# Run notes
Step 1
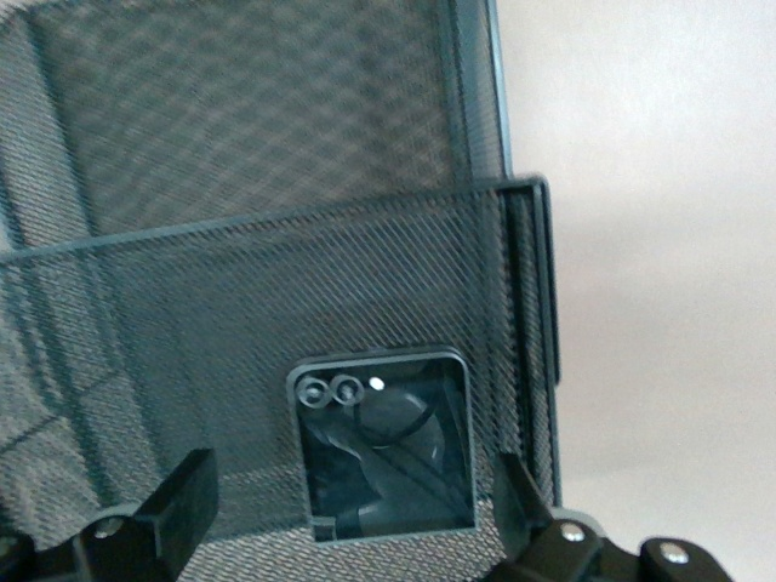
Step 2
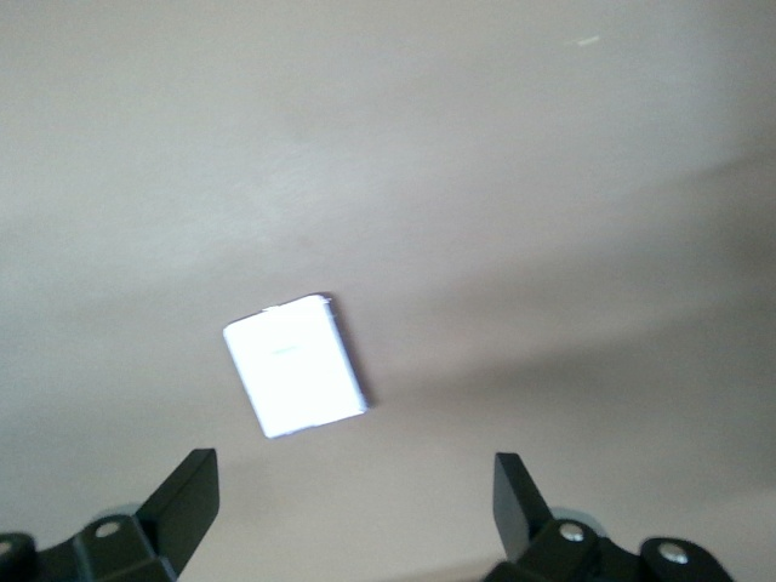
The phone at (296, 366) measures 85 mm across.
